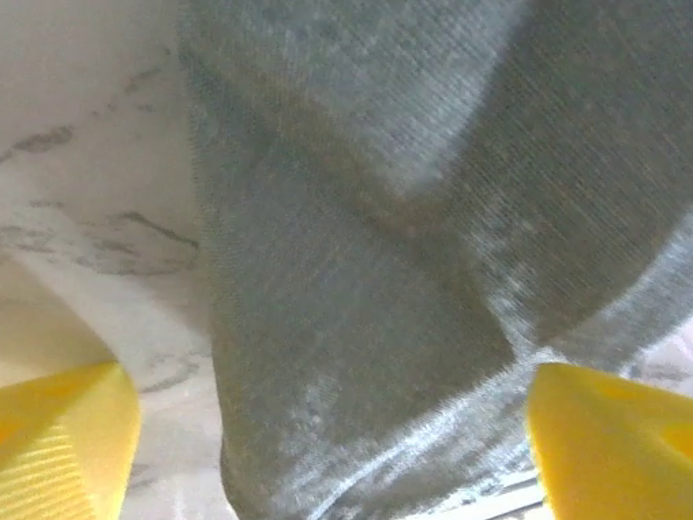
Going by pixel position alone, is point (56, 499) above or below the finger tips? Below.
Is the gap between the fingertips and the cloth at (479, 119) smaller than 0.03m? No.
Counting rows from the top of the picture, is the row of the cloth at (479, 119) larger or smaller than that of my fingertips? Smaller.
